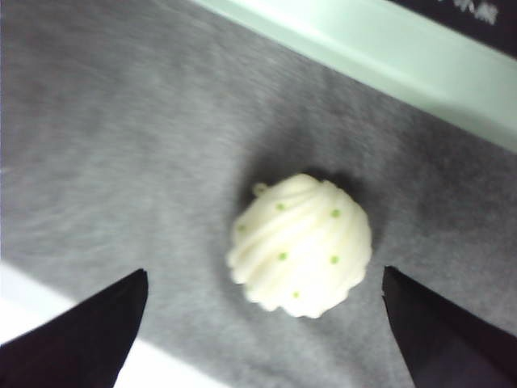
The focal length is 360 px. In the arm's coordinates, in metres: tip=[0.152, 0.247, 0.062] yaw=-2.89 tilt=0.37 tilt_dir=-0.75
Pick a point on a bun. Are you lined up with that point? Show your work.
Bun: pixel (301, 243)
Going straight down, the gripper lands at: (275, 269)
Offset right in the picture ≈ 0.010 m
Offset up in the picture ≈ 0.010 m
Picture right, in the arm's axes = (cos(yaw), sin(yaw)) = (cos(-2.89), sin(-2.89)) = (-0.969, -0.249)
Picture up, in the arm's axes = (-sin(yaw), cos(yaw)) = (0.249, -0.969)
Move = offset right * picture right + offset up * picture up = 0.010 * (-0.969, -0.249) + 0.010 * (0.249, -0.969) = (-0.007, -0.012) m
New position = tip + move = (0.152, 0.247) + (-0.007, -0.012) = (0.145, 0.235) m
Distance to move = sqrt((-0.007)^2 + (-0.012)^2) = 0.014 m
Lined up (within 0.02 m)? 0.014 < 0.02, so yes
